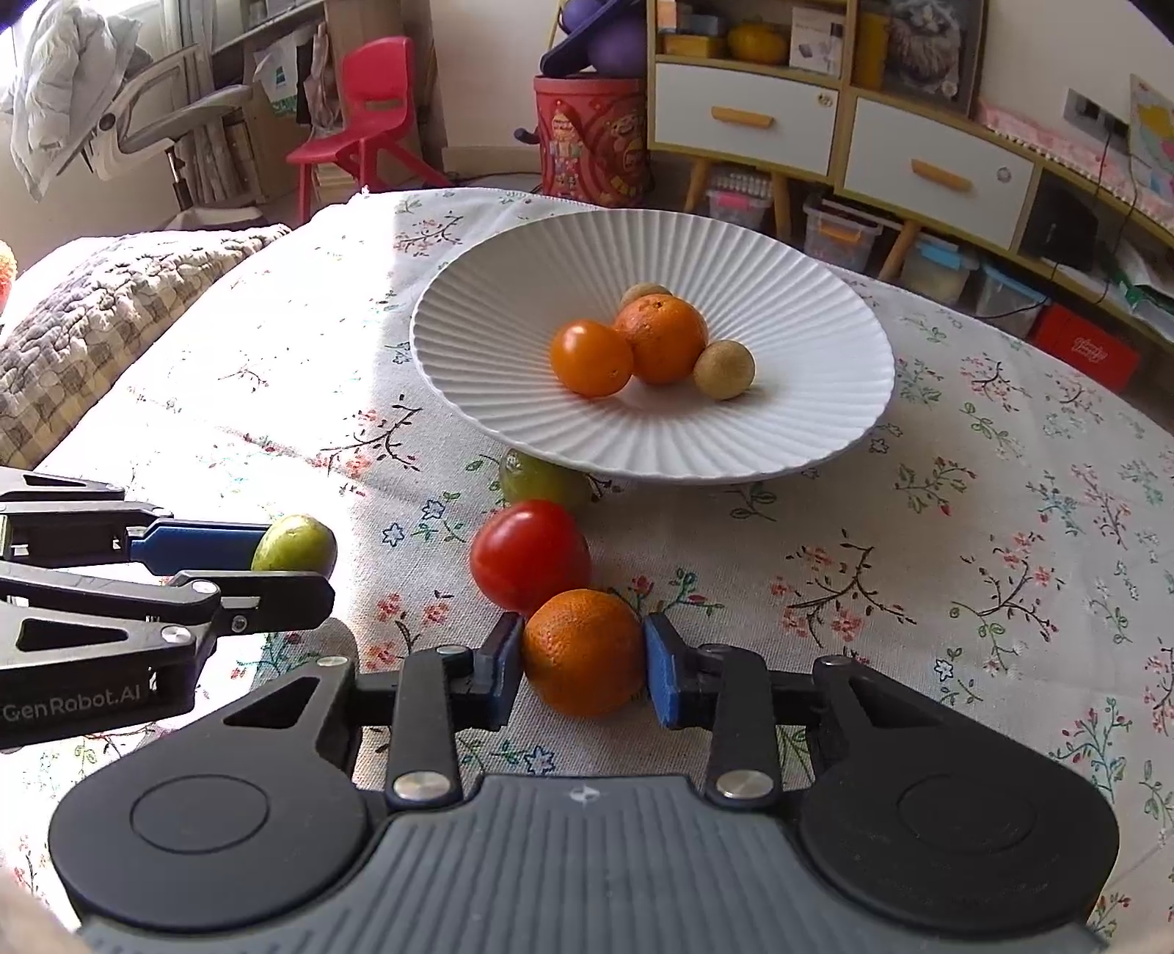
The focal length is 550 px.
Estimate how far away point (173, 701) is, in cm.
8.7
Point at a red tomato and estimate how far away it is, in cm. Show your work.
Location: (527, 555)
Edges: (475, 582), (579, 532)
Size in pixels = √((579 − 475)² + (582 − 532)²) = 115 px
Actual size ≈ 3.6 cm
Depth = focal length × actual size ÷ size in pixels = 550 × 3.6 ÷ 115 = 17.2 cm
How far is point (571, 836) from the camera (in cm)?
4.9
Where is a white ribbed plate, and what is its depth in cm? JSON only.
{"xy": [486, 316], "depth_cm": 24.2}
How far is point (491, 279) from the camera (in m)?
0.256
